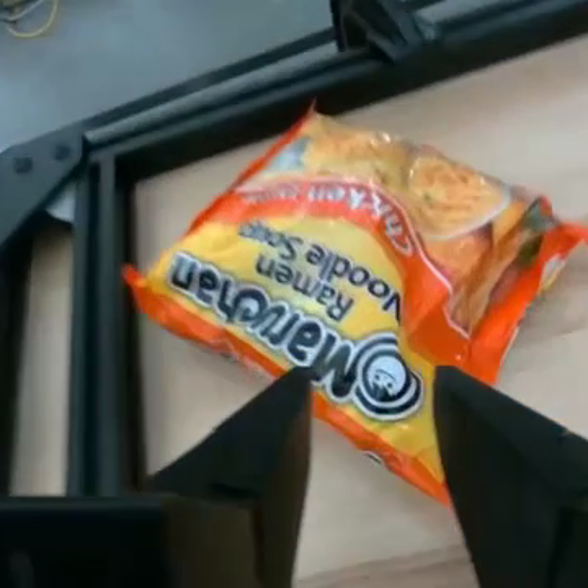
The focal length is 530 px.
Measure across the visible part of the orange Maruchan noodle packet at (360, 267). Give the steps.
Physical size ≈ 12.3 cm
Edge pixels: (232, 186), (503, 357)
Apparent size = sqrt((503 - 232)^2 + (357 - 186)^2) = 320 px
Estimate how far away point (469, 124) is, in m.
0.258
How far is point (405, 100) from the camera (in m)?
0.273
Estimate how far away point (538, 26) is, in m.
0.258
